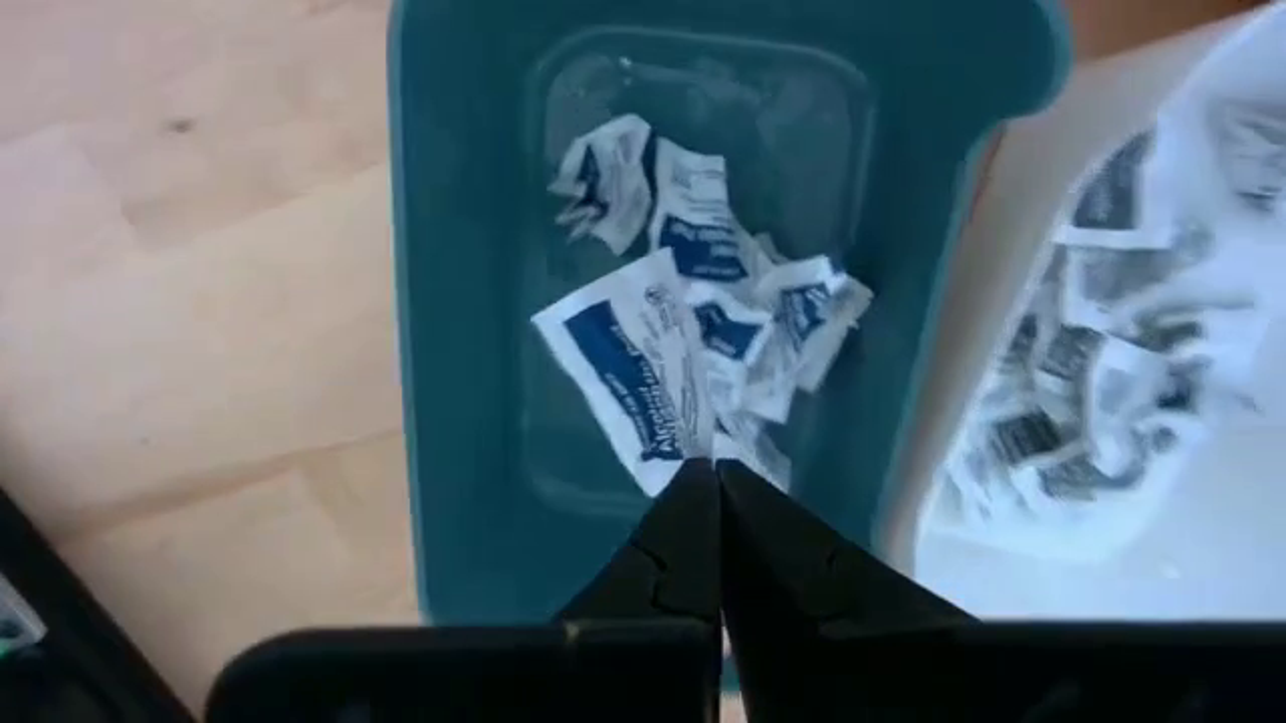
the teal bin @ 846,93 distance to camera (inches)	8.0
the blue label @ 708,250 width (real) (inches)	0.7
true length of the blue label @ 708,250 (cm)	2.7
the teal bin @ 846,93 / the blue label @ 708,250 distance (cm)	6.5
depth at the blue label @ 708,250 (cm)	21.2
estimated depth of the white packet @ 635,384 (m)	0.121
